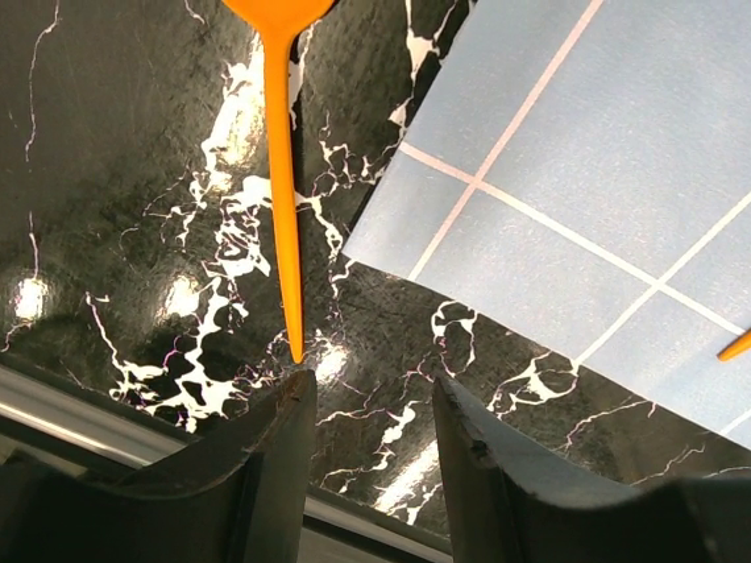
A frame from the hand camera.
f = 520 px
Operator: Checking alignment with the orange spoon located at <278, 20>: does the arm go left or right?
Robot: left
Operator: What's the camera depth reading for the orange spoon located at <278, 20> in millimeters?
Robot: 150
